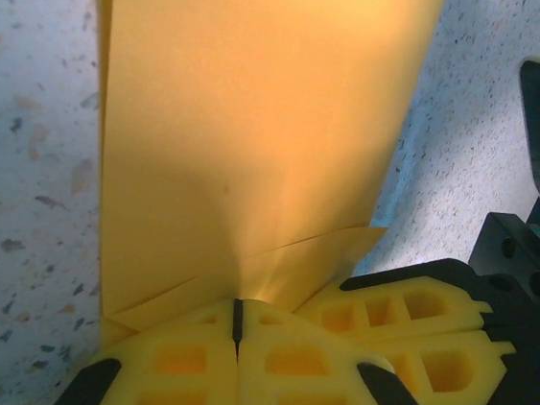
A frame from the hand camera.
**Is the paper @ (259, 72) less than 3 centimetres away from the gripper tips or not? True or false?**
False

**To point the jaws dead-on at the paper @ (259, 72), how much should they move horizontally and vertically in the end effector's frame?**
Right 0.4 centimetres, up 5.9 centimetres

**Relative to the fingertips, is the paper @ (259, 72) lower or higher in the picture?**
Higher

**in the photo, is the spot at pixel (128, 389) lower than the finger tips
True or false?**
True

